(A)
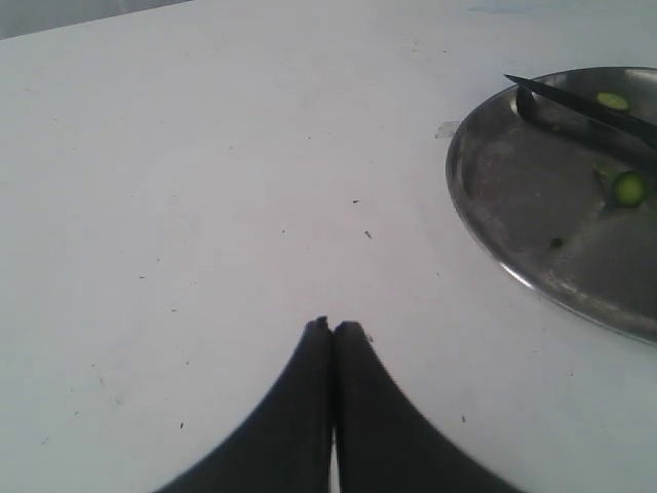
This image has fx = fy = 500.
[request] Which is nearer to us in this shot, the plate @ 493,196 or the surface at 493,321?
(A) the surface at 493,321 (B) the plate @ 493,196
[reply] A
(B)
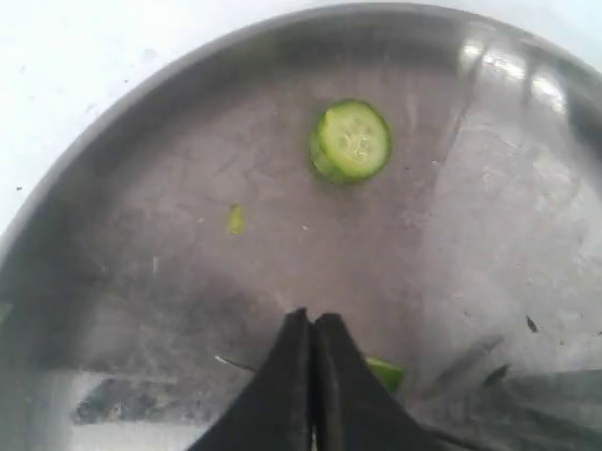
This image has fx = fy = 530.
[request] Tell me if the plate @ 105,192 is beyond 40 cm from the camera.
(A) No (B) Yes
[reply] A
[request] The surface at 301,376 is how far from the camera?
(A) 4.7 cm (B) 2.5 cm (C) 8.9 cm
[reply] C
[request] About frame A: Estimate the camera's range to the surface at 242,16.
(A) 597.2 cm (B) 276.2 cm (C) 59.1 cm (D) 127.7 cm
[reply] C
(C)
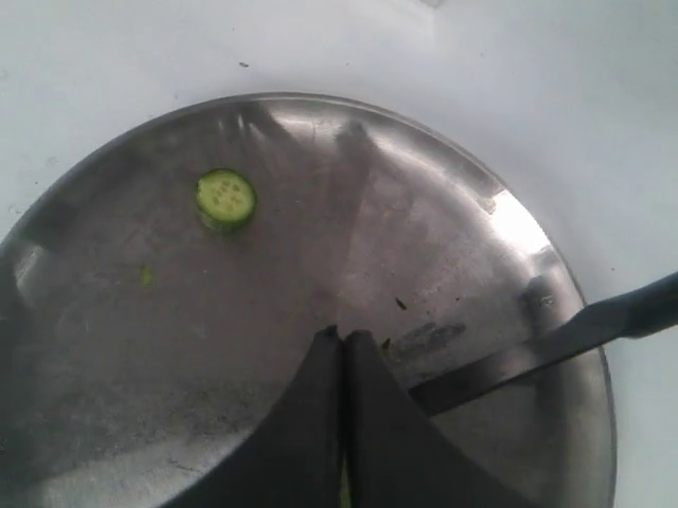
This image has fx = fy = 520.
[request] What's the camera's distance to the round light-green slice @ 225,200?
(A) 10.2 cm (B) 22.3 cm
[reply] B
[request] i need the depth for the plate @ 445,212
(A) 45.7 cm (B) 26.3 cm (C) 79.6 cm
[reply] B
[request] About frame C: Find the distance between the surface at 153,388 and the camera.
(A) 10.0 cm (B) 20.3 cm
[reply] B
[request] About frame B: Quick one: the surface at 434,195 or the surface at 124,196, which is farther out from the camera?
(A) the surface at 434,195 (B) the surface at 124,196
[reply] A
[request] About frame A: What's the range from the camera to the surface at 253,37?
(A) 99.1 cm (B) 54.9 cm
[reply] B
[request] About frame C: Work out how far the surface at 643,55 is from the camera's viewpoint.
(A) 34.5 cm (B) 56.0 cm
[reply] A
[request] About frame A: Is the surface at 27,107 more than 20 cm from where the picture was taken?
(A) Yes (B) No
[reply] A
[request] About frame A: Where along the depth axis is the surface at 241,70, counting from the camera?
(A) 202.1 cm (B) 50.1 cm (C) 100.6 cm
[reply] B
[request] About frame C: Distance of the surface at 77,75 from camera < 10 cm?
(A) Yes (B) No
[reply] B
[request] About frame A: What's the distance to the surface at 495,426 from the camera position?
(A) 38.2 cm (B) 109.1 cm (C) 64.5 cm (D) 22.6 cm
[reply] D
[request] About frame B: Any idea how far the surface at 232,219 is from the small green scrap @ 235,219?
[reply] 0.1 cm.
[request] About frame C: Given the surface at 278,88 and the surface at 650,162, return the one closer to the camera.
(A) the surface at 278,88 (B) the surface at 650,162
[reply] A
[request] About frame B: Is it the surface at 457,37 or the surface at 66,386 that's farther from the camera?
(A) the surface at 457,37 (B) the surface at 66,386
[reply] A
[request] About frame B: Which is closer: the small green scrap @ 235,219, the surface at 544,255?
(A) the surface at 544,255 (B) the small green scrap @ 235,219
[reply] B
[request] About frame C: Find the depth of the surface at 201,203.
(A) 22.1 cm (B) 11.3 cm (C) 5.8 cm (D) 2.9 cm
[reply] A
